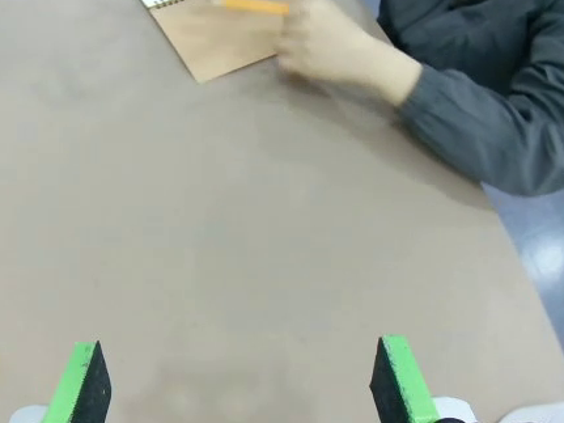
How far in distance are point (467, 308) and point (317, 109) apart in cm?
27.6

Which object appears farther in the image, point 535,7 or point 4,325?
point 535,7

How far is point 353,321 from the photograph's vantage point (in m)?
0.443

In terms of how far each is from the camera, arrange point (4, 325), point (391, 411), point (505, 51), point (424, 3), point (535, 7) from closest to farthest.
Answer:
point (391, 411) → point (4, 325) → point (535, 7) → point (505, 51) → point (424, 3)

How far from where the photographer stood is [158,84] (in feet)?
1.696

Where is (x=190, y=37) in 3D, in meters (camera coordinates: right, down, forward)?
(-0.110, -0.215, 0.551)

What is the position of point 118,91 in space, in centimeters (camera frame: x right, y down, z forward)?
(-18.4, -13.8, 50.5)

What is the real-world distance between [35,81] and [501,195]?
1.613m

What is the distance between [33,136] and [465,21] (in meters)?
0.548

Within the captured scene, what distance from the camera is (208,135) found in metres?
0.500

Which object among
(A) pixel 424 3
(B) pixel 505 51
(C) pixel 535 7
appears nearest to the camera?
(C) pixel 535 7

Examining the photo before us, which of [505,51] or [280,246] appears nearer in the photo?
[280,246]

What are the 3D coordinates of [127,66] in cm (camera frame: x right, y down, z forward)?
(-18.0, -17.2, 52.1)

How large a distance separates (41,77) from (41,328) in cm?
29.5

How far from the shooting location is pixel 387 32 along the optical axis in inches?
27.24

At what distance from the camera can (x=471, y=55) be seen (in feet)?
1.868

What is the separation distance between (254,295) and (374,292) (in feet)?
0.391

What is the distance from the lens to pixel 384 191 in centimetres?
50.7

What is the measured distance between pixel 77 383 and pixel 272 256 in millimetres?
352

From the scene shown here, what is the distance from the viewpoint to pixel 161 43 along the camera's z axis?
54.2 centimetres

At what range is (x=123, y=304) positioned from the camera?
41.4 cm

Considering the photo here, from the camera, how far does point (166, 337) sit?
40.9cm
